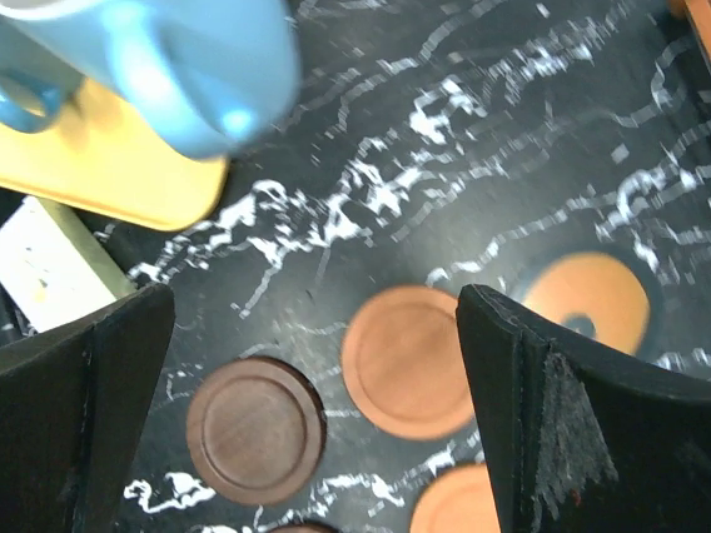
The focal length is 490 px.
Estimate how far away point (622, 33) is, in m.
0.297
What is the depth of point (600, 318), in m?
0.282
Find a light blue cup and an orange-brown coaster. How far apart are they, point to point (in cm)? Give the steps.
Light blue cup: pixel (172, 19), depth ≈ 14.3 cm
Orange-brown coaster: pixel (406, 379), depth ≈ 29.2 cm
Difference across the image ≈ 17.2 cm
Depth difference = 29.2 - 14.3 = 14.9 cm
Straight-line distance = √(difference across the image² + depth difference²) = √(17.2² + 14.9²) = 22.8 cm
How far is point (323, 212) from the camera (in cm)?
31.9
